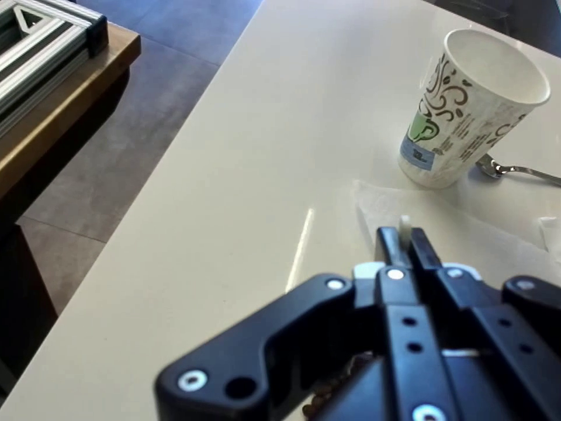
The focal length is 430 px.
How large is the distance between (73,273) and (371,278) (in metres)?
1.162

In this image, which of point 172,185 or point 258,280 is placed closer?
point 258,280

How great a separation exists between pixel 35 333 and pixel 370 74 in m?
0.593

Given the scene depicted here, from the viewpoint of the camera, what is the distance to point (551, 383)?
7.1cm

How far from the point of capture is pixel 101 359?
0.239 m

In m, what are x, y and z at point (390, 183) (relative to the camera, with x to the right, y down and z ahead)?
(0.096, -0.024, 0.367)

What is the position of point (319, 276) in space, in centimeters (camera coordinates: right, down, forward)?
(1.1, 1.9, 12.3)

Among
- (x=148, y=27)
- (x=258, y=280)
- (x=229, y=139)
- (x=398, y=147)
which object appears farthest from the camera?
(x=148, y=27)

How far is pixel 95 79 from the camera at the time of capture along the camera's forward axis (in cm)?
51.6

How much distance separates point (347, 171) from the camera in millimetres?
364

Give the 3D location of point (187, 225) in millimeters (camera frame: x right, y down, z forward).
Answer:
(-63, 10, 298)

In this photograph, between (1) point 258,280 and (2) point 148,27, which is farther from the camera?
(2) point 148,27

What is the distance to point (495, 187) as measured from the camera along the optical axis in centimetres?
39.5

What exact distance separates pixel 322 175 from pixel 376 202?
50 millimetres

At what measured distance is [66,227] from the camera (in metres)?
1.218

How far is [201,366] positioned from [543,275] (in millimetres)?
346

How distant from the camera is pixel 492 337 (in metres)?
0.088

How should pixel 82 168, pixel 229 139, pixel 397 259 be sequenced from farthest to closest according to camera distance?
1. pixel 82 168
2. pixel 229 139
3. pixel 397 259

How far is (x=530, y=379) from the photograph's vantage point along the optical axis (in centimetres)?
7.3

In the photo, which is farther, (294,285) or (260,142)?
(260,142)

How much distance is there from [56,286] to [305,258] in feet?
3.301

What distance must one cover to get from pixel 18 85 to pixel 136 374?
0.328 metres

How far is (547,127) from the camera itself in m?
0.483
